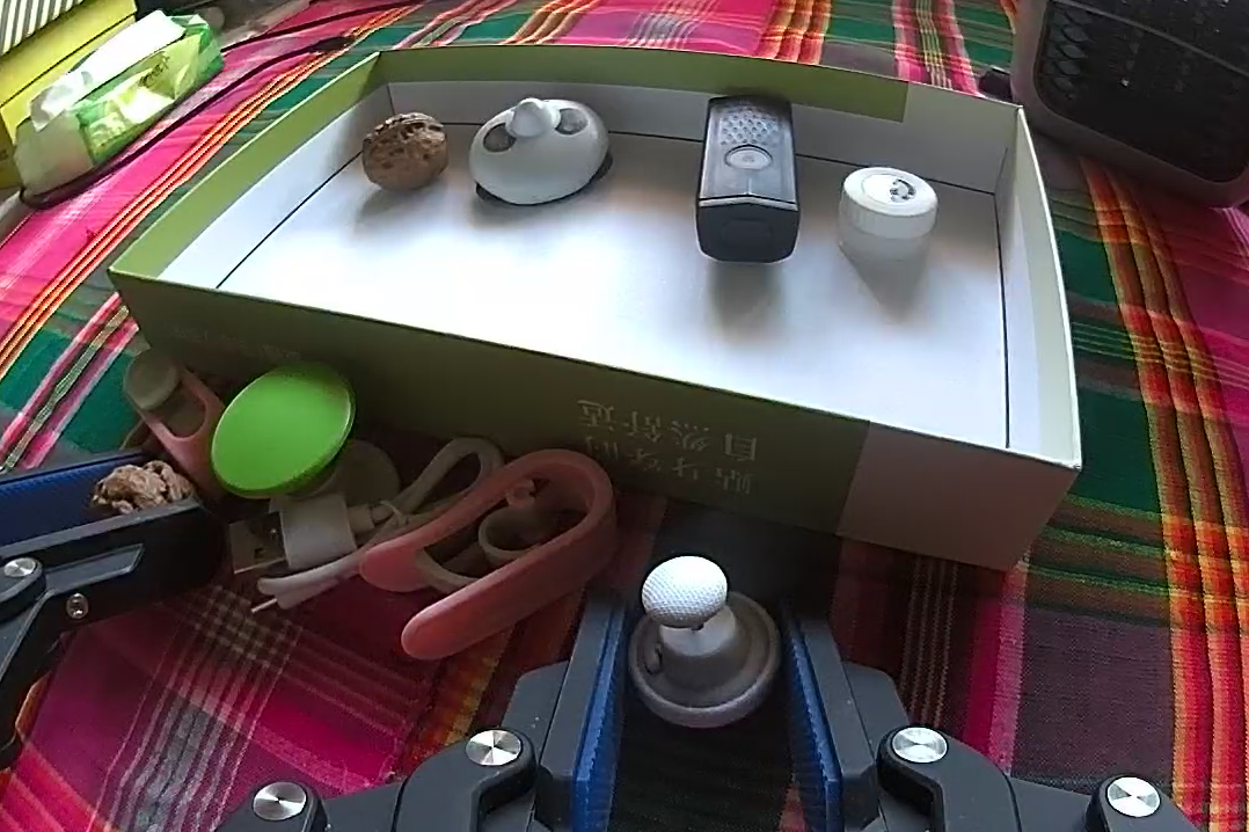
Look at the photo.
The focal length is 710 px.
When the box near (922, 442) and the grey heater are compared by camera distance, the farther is the grey heater.
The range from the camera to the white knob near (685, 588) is 0.100 m.
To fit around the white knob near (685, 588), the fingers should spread 0.012 m.
